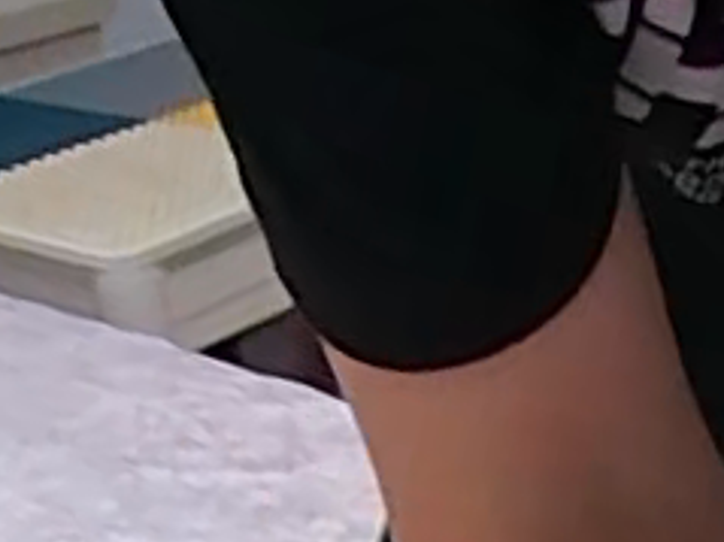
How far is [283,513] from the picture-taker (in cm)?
82.8

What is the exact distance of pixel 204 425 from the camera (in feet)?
3.021

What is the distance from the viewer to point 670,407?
1.011 feet

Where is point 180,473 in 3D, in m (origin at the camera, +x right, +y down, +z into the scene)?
(-0.093, 0.103, 0.878)

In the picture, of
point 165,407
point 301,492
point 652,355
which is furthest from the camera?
point 165,407

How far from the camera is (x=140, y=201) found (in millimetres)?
1414

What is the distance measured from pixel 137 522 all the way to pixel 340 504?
10.0 cm

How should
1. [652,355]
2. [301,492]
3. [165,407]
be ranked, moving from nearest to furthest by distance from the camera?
[652,355], [301,492], [165,407]

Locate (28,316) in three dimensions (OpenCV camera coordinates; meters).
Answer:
(-0.212, 0.029, 1.091)

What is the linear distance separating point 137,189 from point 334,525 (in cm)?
65.7

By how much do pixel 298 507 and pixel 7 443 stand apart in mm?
183

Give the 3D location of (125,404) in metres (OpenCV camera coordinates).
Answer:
(-0.132, 0.074, 0.961)

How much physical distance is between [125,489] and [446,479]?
60.5 cm

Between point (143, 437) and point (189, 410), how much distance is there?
0.037 m

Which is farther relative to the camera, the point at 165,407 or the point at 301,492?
the point at 165,407

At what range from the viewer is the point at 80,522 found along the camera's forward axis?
2.757ft

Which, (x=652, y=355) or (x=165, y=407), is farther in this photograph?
(x=165, y=407)

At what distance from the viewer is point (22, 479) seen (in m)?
0.879

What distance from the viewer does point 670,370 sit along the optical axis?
310 millimetres

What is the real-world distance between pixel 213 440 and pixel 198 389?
6.8cm

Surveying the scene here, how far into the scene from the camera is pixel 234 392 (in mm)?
968

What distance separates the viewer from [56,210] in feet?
4.534
